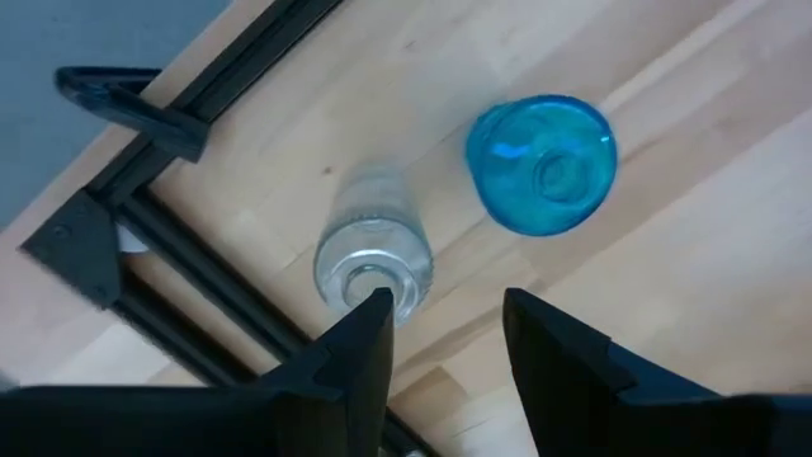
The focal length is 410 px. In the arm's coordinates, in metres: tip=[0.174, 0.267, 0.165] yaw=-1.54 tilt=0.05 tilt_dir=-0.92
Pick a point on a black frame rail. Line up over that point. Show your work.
Black frame rail: pixel (71, 245)
Spot straight below the gripper: (414, 179)
Offset right in the image ≈ -0.222 m
Offset up in the image ≈ -0.035 m
Image right, in the arm's axes = (cos(yaw), sin(yaw)) = (cos(-1.54), sin(-1.54)) = (0.031, -1.000)
Image up, in the arm's axes = (-sin(yaw), cos(yaw)) = (1.000, 0.031)
Move = offset right · image right + offset up · image up = -0.222 · (0.031, -1.000) + (-0.035) · (1.000, 0.031) = (-0.042, 0.221) m
Target = tip + move = (0.174, 0.267) + (-0.042, 0.221) = (0.132, 0.488) m
Length of the move = √((-0.042)² + 0.221²) = 0.225 m
Already lined up (within 0.02 m)? 0.225 ≥ 0.02, so no
